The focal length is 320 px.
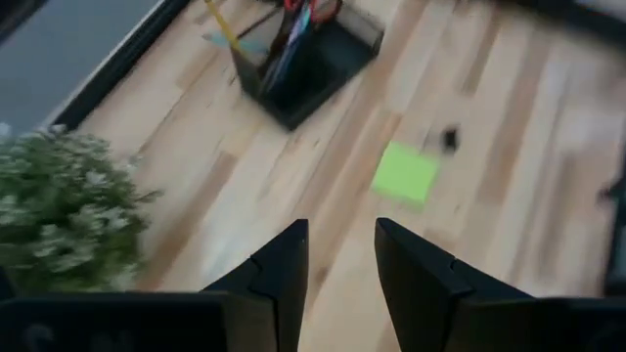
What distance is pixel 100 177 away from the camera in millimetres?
257

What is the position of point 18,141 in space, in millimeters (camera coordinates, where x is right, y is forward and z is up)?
(-231, 243, 29)

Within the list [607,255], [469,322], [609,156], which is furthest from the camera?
[609,156]

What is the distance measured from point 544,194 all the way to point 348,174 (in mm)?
284

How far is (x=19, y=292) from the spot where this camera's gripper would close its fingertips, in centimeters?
24.0

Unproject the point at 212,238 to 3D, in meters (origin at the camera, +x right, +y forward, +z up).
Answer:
(-0.131, 0.404, -0.076)

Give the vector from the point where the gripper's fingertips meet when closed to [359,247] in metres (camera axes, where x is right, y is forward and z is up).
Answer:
(0.047, 0.301, -0.070)

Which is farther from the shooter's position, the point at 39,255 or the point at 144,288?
the point at 144,288

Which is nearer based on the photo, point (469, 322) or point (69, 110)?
point (469, 322)

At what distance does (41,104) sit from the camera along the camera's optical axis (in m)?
0.45

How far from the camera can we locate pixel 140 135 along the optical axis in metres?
0.45

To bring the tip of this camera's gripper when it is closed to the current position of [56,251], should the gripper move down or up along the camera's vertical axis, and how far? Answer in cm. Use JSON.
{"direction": "down", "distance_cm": 3.2}

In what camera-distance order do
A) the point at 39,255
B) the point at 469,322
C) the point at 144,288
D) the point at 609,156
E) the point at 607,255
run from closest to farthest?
1. the point at 469,322
2. the point at 39,255
3. the point at 144,288
4. the point at 607,255
5. the point at 609,156

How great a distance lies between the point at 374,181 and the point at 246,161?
17.9cm

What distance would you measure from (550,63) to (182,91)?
61.1 centimetres

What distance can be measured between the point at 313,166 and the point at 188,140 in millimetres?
182

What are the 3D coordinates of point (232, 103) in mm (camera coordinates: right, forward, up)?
(-124, 473, 113)

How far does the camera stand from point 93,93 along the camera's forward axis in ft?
1.49

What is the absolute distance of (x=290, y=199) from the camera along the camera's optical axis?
1.402 feet

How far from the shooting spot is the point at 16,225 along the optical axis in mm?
207

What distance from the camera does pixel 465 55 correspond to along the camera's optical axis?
53.2cm

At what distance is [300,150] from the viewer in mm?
453

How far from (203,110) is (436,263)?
0.46 metres

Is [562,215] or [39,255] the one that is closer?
[39,255]

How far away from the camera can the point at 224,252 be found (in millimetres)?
398

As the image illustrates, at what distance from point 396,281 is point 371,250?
1.100 ft

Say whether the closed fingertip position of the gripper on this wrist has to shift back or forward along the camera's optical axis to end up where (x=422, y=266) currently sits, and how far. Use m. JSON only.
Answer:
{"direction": "back", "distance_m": 0.040}
